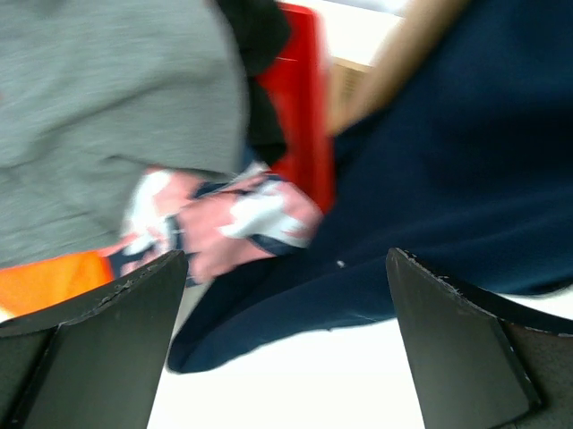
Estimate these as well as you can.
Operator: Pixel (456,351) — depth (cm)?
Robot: Approximately 9 cm.
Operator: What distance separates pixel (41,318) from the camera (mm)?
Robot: Approximately 79 mm.
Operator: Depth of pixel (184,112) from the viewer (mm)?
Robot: Approximately 301 mm.
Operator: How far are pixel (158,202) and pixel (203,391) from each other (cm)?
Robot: Approximately 18 cm.
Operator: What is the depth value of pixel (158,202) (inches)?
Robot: Approximately 12 in.
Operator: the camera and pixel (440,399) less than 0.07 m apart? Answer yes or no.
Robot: No.
